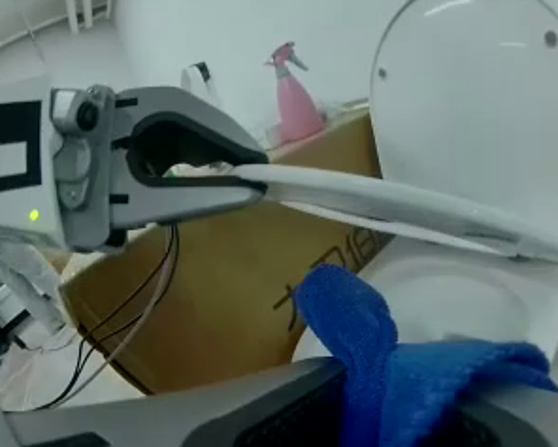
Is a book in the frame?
no
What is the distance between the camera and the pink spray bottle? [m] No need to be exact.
about 0.60 metres
